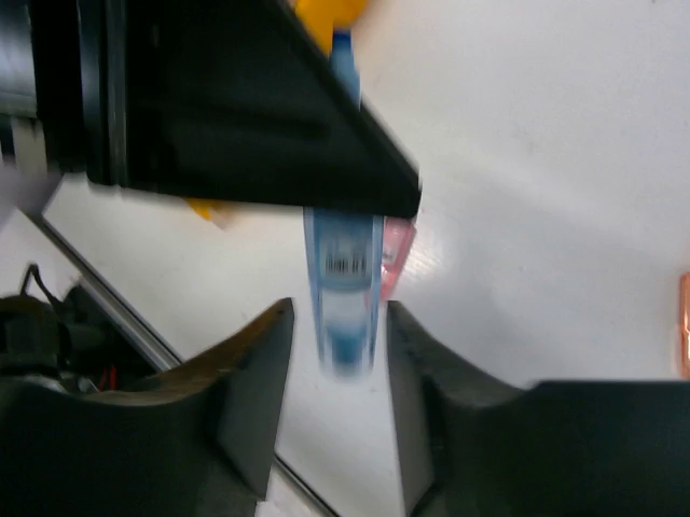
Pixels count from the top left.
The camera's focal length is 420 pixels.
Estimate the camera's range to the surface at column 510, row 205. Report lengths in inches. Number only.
15.2
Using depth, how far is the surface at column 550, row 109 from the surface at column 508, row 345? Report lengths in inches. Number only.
8.7
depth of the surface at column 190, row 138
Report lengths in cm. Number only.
11.3
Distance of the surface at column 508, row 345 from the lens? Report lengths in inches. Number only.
14.3
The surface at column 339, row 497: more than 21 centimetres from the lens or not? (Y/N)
Y
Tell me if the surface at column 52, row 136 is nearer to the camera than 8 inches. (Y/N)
Y
